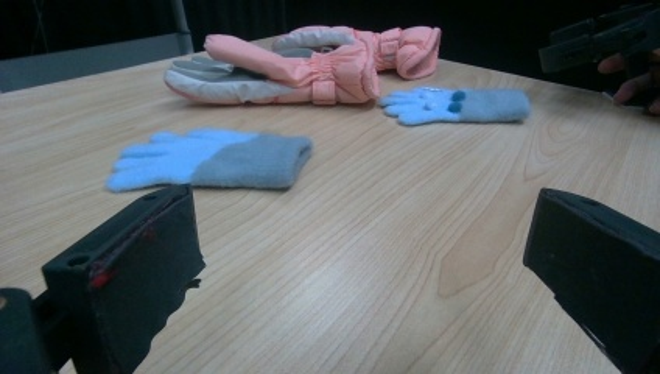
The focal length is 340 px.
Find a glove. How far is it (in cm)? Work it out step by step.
Pixel: (212, 158)
Opposite edges: (117, 161), (306, 157)
Span in the image = √((306 − 117)² + (161 − 157)²) = 189 px
Actual span ≈ 13.7 cm
Depth = focal length × actual span / span in the image = 340 × 13.7 / 189 = 24.6 cm
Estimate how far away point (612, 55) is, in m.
0.323
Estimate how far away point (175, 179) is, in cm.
22.1
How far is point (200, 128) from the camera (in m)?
0.279
